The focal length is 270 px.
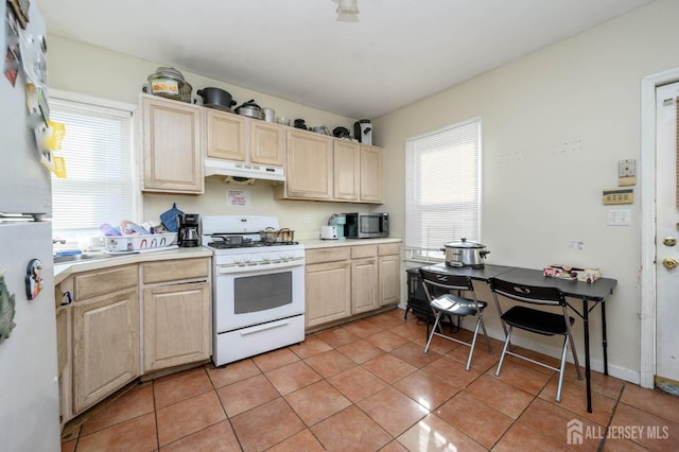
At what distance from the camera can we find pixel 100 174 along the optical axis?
2.35 meters

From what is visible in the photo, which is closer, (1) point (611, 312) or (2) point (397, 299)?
(1) point (611, 312)

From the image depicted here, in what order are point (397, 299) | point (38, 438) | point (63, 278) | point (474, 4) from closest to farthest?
point (38, 438) < point (63, 278) < point (474, 4) < point (397, 299)

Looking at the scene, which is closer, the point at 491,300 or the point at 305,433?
the point at 305,433

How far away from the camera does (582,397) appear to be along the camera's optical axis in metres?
1.82

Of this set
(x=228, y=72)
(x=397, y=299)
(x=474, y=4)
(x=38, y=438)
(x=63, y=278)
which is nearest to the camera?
(x=38, y=438)

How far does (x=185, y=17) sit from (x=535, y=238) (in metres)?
3.34

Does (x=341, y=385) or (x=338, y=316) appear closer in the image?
(x=341, y=385)

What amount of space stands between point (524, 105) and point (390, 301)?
2538 millimetres

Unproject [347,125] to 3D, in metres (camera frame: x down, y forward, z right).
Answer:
(-1.45, 3.98, 0.12)

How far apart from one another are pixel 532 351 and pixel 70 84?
4.50 meters

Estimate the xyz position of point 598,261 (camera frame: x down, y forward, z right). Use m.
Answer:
(0.28, 2.13, 2.01)

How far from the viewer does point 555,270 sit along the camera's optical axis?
2182 millimetres

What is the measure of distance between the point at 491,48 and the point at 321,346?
10.1ft

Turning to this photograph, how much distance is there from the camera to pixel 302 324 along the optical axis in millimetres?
2682

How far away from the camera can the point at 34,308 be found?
0.69m

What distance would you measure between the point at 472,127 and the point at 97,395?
148 inches

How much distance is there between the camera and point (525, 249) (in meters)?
2.51

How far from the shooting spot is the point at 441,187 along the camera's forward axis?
3.21 m

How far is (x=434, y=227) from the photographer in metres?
3.31

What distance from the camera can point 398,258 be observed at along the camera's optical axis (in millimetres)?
3658

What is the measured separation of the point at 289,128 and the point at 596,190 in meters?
2.81

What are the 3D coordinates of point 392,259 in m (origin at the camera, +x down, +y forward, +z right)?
(0.43, 3.58, 0.68)
